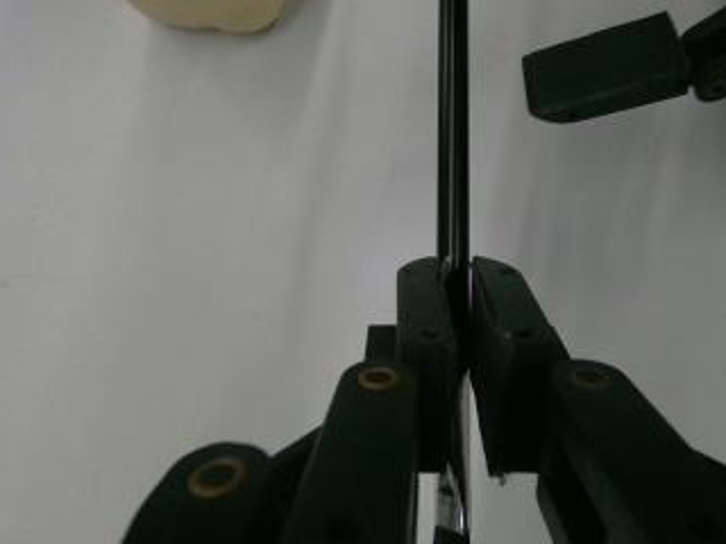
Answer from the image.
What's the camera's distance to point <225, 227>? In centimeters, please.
~24.0 centimeters
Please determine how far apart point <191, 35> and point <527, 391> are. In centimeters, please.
~25.4 centimeters
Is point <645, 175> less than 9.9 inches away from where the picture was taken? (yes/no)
Yes
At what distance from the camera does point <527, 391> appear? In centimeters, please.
~7.6 centimeters
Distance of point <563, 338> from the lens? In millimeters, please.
~196 millimeters
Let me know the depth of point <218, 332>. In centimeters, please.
~23.5 centimeters
